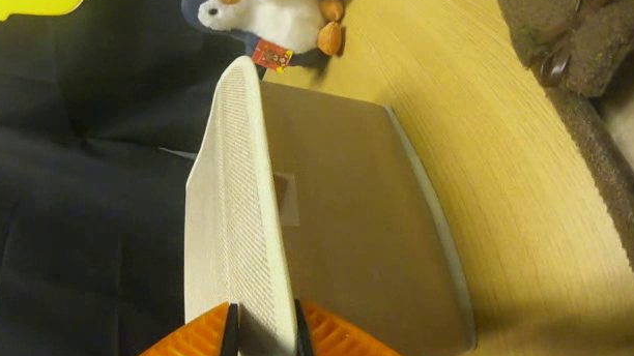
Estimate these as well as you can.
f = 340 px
Which is the more distant of the spot at 110,343 and the tan storage box @ 375,231?
A: the tan storage box @ 375,231
B: the spot at 110,343
Answer:
B
what is distance of the wooden table @ 479,96 to the camera
A: 17 centimeters
B: 24 centimeters
Answer:
B
What depth would a depth sensor at the camera report for the spot at 365,193?
A: 23 centimeters
B: 5 centimeters
C: 11 centimeters
D: 2 centimeters
Answer:
A
the depth at the spot at 330,339?
A: 16 centimeters
B: 11 centimeters
Answer:
B
